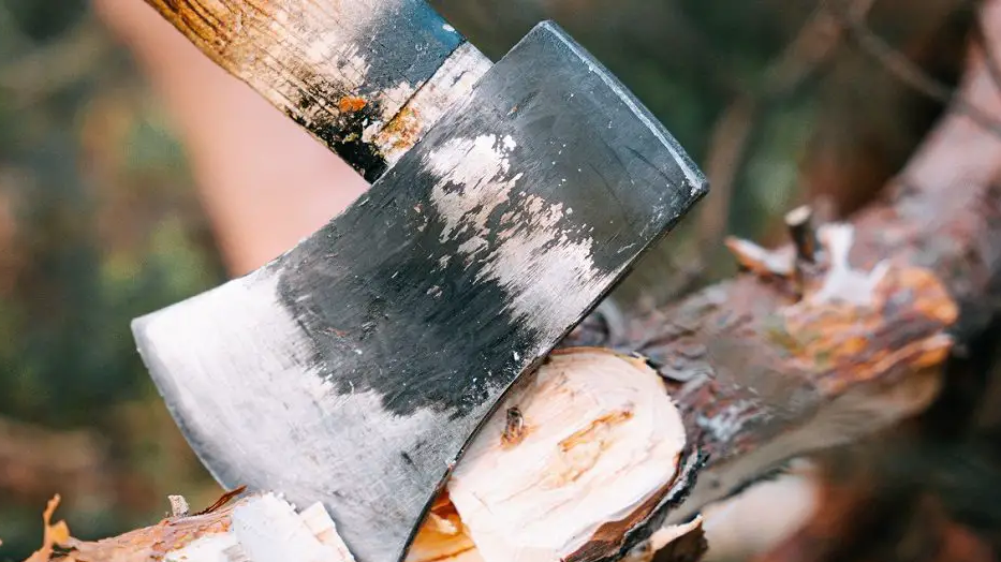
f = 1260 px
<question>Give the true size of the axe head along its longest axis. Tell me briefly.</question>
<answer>0.140 m or so.</answer>
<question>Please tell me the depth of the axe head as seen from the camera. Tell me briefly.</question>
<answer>Maybe 0.314 m.</answer>
